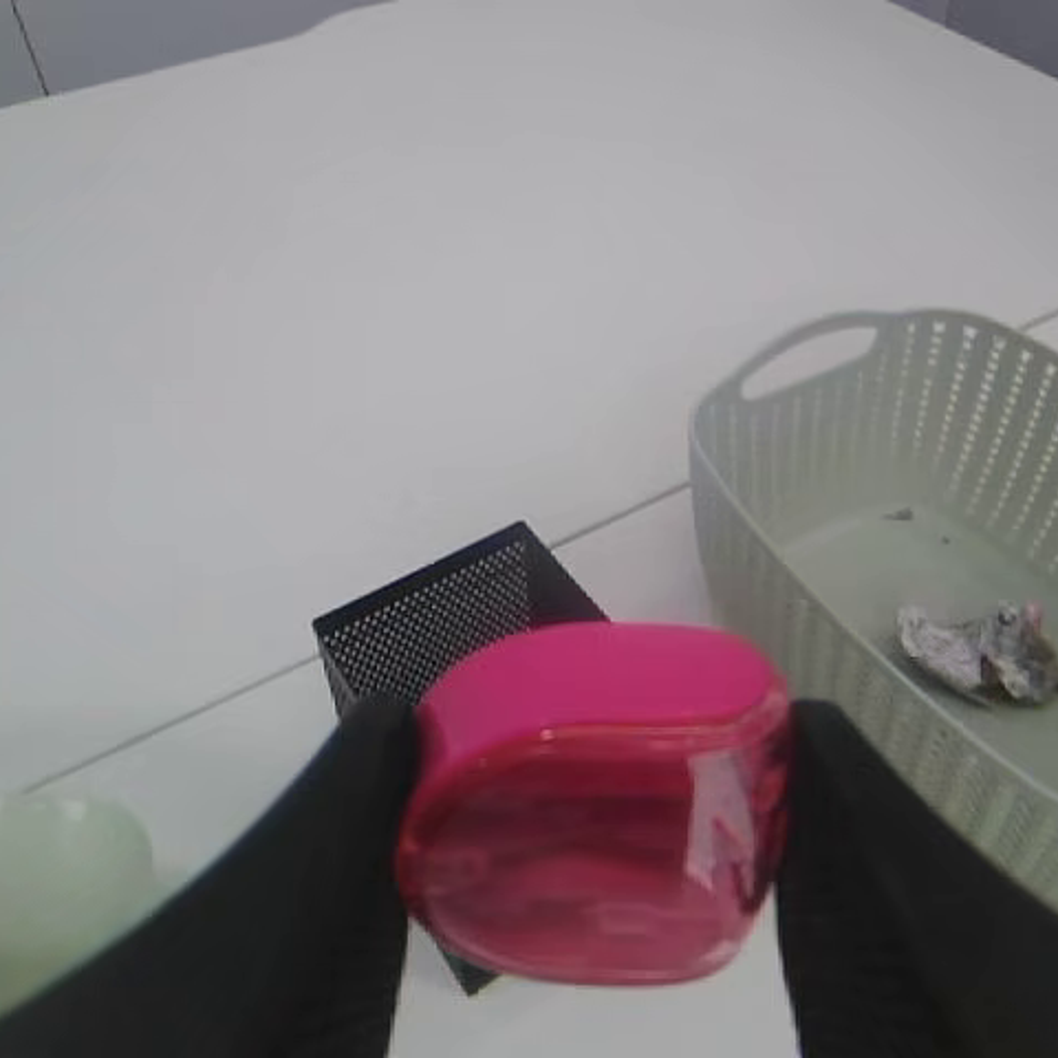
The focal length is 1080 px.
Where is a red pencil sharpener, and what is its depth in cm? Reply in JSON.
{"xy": [598, 816], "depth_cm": 10.3}
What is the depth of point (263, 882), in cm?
8.1
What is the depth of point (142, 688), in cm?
42.7
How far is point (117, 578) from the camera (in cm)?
46.9
